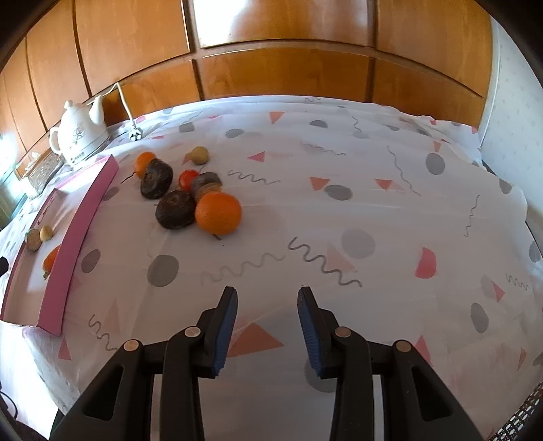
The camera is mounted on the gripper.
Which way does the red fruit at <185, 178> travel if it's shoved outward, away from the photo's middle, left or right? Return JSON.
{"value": "left"}
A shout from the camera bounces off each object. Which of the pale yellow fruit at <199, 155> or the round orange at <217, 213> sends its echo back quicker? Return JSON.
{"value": "the round orange"}
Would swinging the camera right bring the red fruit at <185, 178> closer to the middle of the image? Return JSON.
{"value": "no"}
